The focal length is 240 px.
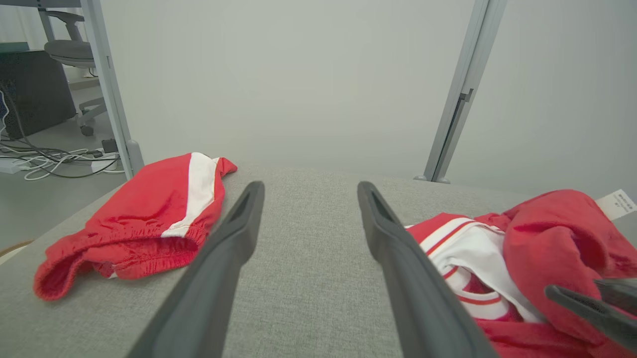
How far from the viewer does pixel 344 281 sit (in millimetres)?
230

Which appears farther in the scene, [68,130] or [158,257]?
[68,130]

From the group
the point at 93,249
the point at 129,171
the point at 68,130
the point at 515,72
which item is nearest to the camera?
the point at 93,249

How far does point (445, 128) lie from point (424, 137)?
0.058 metres

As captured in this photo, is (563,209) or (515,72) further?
(515,72)

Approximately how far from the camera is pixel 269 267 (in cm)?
23.9

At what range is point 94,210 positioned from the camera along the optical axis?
32.4 cm

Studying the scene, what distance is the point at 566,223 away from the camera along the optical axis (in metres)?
0.219

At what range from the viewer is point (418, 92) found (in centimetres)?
62.6

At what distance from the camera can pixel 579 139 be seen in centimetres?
62.4

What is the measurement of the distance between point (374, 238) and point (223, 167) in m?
0.361

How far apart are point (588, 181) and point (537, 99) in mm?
318

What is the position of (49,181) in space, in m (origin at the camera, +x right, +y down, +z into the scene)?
(-1.155, 0.035, 0.982)

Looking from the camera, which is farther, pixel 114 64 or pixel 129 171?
pixel 129 171

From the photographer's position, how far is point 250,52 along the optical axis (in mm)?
636

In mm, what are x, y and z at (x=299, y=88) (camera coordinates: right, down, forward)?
(-53, -230, 660)

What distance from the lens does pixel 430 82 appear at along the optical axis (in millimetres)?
613

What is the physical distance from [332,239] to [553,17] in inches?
27.94

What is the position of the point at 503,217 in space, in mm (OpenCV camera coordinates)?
(226, 54, 293)

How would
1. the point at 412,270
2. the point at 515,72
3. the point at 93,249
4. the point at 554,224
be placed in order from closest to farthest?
the point at 412,270 → the point at 93,249 → the point at 554,224 → the point at 515,72

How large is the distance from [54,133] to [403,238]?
209.6cm

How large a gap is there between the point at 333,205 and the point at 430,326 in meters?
0.287

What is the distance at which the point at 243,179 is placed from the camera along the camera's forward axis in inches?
15.62
